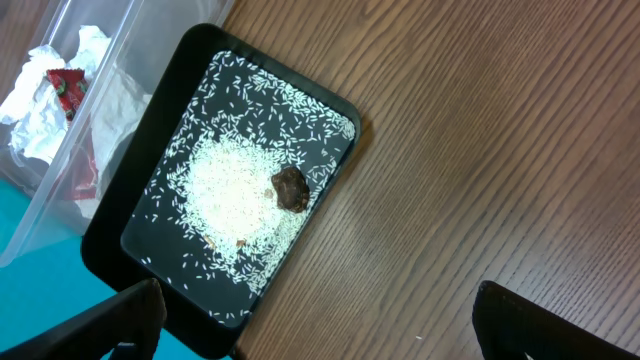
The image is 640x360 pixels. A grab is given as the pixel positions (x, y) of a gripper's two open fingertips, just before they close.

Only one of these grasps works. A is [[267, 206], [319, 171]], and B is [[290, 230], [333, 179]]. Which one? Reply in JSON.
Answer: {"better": "A", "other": "slips"}

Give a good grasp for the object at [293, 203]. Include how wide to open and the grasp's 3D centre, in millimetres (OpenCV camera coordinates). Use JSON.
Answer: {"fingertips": [[273, 203], [313, 174]], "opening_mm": 50, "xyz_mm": [-23, 10, 316]}

